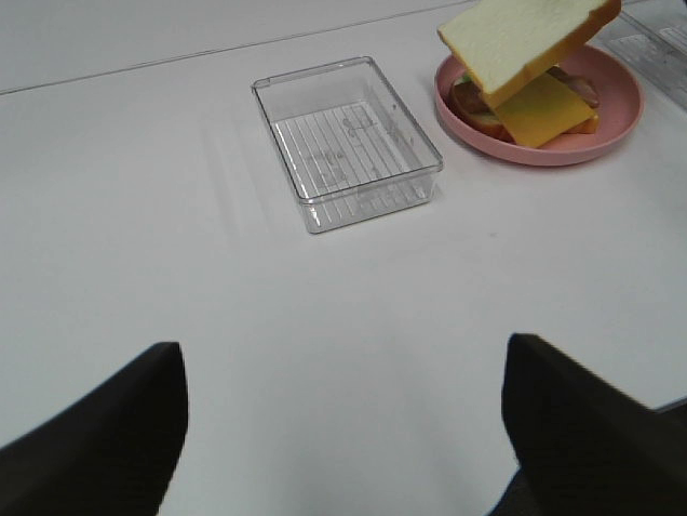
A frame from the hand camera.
**what's the real distance the spot at pixel (525, 290) to the spot at pixel (155, 199)
A. 345mm B. 527mm**
A.

**How far is the spot at pixel (655, 95) from where the picture was taken?
A. 946mm B. 588mm C. 365mm D. 227mm**
B.

**distance the spot at pixel (392, 384) and the spot at pixel (269, 187)
A. 232mm B. 638mm C. 384mm**
A.

**Is the spot at pixel (392, 384) nearer than 700mm to the camera or not?
A. Yes B. No**
A.

**In this image, which is closer: the spot at pixel (525, 290) or the spot at pixel (225, 442)?
A. the spot at pixel (225, 442) B. the spot at pixel (525, 290)**
A.

